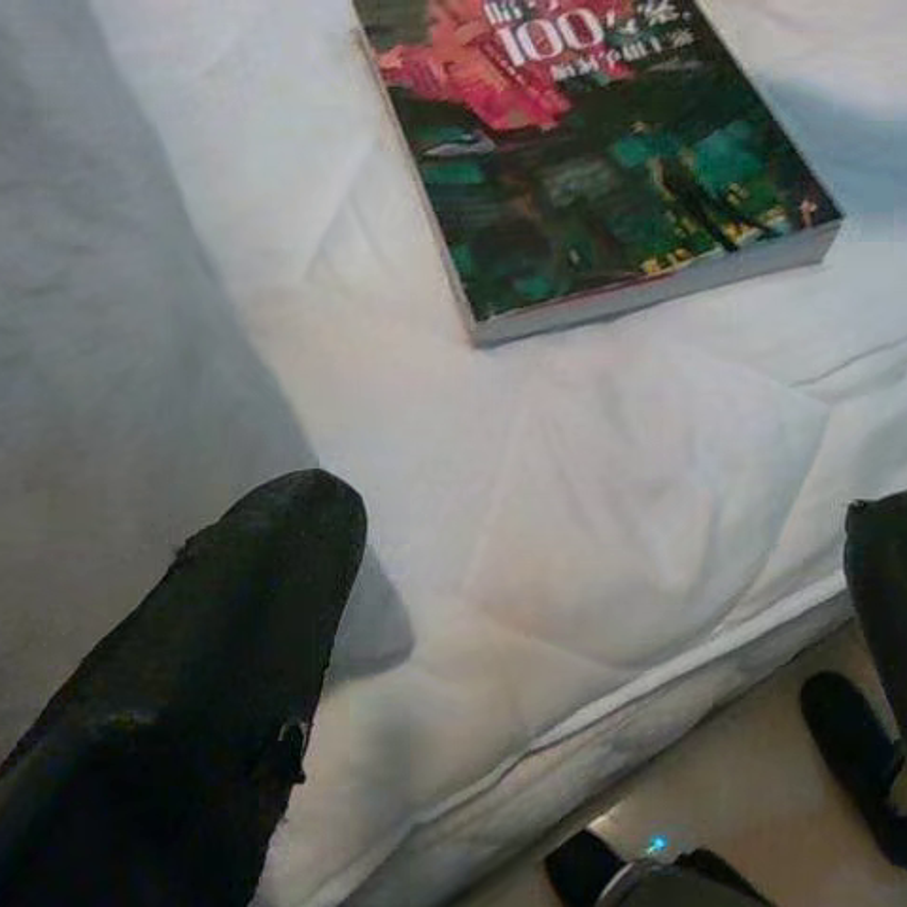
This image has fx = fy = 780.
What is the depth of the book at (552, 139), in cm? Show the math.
Actual span ≈ 14.7 cm
Edge pixels: (418, 175), (752, 87)
Apparent span = √((752 − 418)² + (175 − 87)²) = 345 px
Depth = focal length × actual span ÷ apparent span = 780 × 14.7 ÷ 345 = 33.2 cm
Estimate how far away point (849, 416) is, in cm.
31.2
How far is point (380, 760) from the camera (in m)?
0.262
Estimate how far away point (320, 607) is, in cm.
8.9
